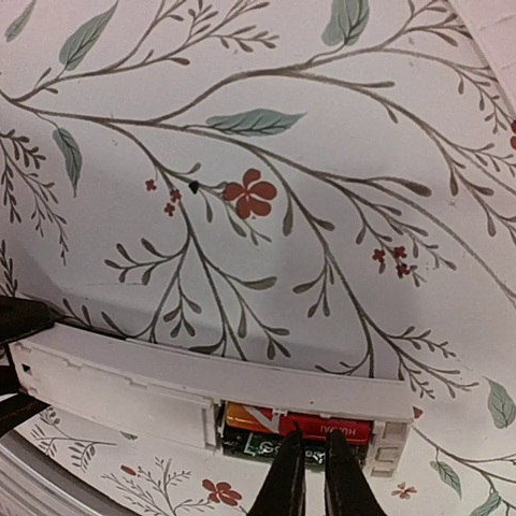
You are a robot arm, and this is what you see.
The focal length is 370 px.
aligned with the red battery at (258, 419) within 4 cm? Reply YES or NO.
YES
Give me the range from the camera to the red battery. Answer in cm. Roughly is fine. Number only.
10
